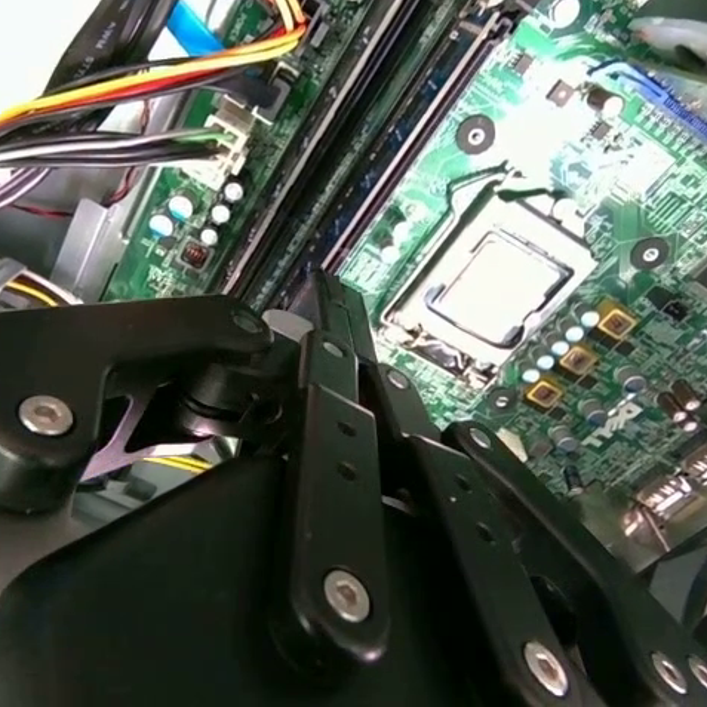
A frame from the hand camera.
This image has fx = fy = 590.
From one end to the other, the processor socket is roughly 0.071 m.
From the lens, the processor socket is about 0.198 m away.
